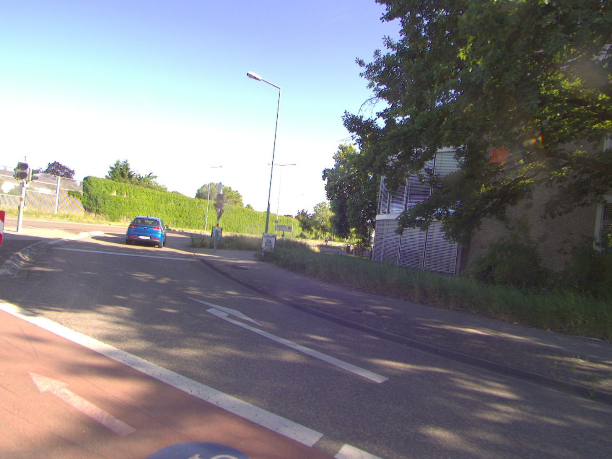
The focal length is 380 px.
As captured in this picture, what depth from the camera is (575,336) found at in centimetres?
819

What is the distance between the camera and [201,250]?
20886 mm

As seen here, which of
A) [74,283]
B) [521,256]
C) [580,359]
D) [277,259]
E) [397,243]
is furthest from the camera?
[397,243]

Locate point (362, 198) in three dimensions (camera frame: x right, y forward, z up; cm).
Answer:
(505, 3400, 265)

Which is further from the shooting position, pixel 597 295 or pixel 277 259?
pixel 277 259

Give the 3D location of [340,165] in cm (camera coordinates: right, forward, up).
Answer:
(307, 3393, 545)

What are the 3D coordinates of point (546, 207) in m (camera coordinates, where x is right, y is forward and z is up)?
(10.37, 16.59, 0.89)

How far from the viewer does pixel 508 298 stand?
9.24m

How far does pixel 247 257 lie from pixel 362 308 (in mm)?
10735

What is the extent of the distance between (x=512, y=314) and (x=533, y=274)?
3.75 m

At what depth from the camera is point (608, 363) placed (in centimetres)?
630

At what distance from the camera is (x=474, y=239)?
17.9 m

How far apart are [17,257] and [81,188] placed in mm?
47776

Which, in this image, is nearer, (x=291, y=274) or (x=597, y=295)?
(x=597, y=295)

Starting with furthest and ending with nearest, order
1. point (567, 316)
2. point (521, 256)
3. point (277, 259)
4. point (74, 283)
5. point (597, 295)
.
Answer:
point (277, 259)
point (521, 256)
point (597, 295)
point (567, 316)
point (74, 283)

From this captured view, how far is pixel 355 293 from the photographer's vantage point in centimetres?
1079

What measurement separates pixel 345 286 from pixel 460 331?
481 cm

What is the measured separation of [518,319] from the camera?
8905mm

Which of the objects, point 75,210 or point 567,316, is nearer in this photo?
point 567,316

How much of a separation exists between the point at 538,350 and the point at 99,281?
29.6ft

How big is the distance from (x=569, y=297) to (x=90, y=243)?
58.8 feet

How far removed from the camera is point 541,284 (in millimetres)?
11435

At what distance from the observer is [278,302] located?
353 inches
